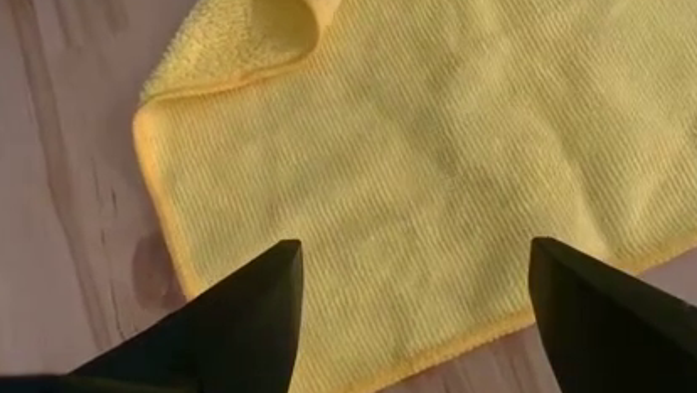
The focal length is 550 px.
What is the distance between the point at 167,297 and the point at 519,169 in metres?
0.143

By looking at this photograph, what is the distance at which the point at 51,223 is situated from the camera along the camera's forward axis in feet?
0.743

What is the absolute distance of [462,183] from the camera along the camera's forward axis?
206 mm

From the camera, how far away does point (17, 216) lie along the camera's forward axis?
0.752 feet

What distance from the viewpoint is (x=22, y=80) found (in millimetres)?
242

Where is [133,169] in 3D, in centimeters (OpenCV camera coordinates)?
(-8.8, -1.1, 22.6)

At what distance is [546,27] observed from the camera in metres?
0.212

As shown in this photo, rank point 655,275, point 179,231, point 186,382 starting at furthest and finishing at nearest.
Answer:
1. point 179,231
2. point 655,275
3. point 186,382

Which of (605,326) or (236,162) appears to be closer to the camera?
(605,326)

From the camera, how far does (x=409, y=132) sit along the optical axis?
0.212 m

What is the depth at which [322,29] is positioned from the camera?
8.70 inches

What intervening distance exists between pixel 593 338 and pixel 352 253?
130 mm

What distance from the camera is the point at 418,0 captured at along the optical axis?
0.222m

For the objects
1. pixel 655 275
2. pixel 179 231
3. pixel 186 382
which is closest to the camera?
pixel 186 382

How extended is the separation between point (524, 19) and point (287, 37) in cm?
9.8

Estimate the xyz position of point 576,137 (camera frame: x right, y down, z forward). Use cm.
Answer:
(8.7, -2.2, 20.2)

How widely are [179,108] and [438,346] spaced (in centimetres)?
14.0

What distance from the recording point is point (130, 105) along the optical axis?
232 millimetres

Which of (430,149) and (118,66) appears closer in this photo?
(430,149)

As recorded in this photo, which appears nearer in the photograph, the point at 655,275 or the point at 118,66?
the point at 655,275

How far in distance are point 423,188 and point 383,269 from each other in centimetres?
3.4

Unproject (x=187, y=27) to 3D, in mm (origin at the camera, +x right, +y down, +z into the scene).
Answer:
(-67, -71, 227)

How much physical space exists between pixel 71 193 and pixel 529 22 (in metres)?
0.200
